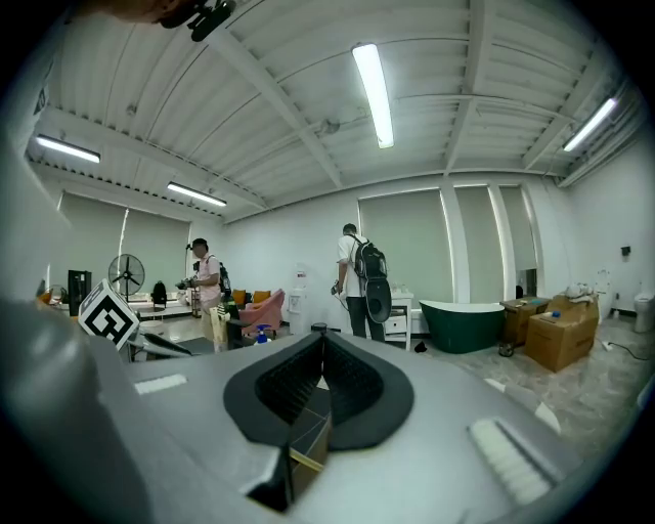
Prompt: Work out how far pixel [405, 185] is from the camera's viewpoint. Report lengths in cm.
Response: 242.1

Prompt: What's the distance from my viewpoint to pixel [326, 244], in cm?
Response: 287.7

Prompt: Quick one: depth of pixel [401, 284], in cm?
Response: 238.7

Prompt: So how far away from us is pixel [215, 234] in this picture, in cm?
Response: 392.4

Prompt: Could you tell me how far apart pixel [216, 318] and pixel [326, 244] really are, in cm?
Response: 246.2

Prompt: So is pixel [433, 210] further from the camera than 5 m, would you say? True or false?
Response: False.

